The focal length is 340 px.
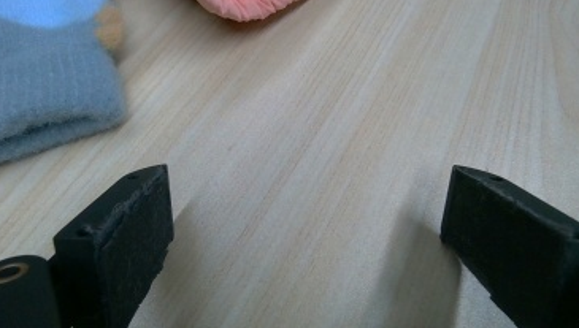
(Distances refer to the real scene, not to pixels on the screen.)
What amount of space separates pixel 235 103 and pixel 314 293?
0.229 ft

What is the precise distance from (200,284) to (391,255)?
55 millimetres

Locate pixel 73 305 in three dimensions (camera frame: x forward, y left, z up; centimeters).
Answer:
(5.9, 3.8, -2.5)

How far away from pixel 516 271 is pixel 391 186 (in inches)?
1.81

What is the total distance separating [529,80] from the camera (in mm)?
136

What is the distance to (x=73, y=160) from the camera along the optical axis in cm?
11.0

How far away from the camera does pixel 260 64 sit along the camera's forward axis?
134 millimetres

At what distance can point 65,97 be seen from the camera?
105mm

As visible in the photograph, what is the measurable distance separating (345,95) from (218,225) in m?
0.066

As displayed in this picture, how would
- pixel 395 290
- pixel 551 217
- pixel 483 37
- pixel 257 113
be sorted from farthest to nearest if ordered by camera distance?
1. pixel 483 37
2. pixel 257 113
3. pixel 395 290
4. pixel 551 217

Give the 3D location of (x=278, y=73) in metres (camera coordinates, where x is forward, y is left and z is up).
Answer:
(0.132, 0.004, 0.035)

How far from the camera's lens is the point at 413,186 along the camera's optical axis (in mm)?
112

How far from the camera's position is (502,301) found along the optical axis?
74 mm

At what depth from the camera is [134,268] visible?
0.068m

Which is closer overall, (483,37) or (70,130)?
(70,130)

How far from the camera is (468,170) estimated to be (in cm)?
8.5

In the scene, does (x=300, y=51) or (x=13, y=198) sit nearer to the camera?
(x=13, y=198)

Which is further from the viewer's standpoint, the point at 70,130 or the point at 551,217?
the point at 70,130

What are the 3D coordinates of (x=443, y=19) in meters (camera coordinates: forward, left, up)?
(0.150, -0.066, 0.062)

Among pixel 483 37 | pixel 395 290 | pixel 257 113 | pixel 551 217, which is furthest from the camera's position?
pixel 483 37

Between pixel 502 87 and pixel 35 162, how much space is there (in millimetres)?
169

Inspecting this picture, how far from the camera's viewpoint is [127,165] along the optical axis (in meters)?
0.110

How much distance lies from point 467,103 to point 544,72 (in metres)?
0.039
